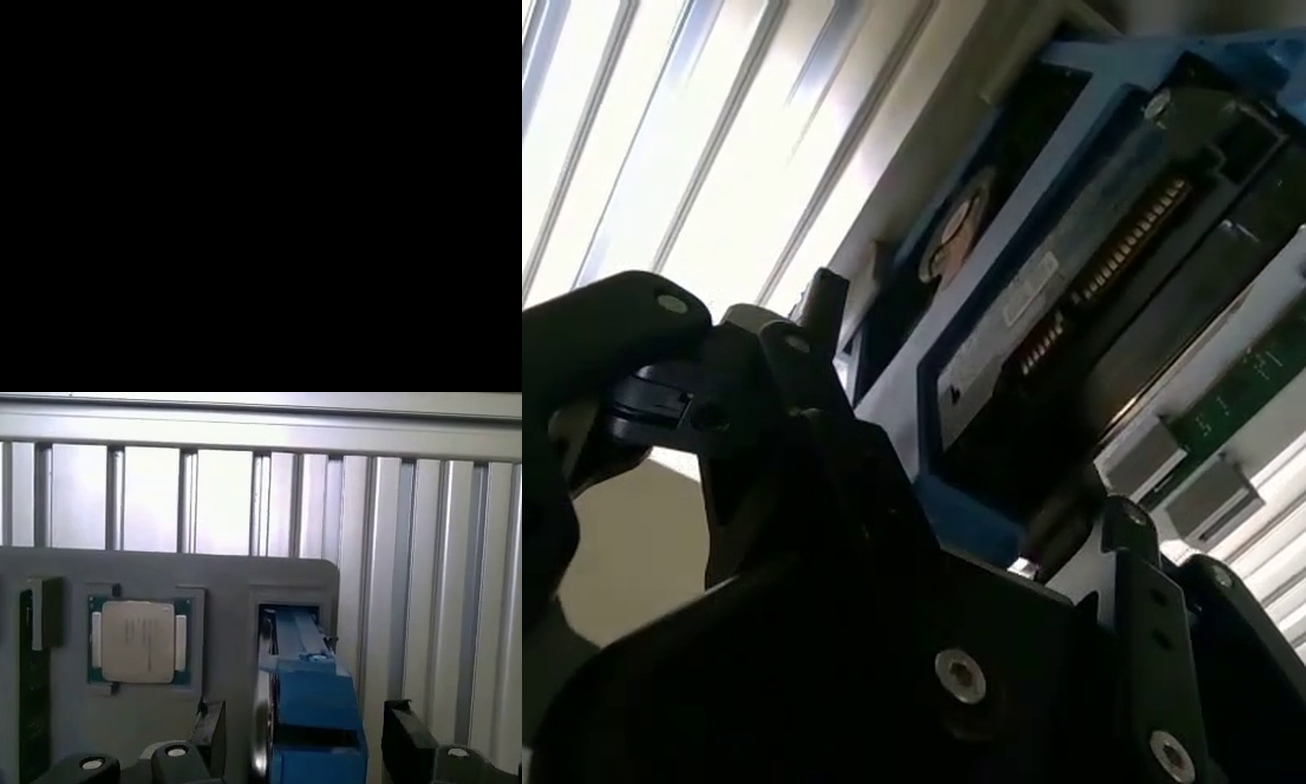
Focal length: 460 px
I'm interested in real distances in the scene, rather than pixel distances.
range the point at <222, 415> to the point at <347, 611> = 13 cm
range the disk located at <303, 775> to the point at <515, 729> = 22 cm
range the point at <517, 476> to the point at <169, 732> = 24 cm
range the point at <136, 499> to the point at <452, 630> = 19 cm
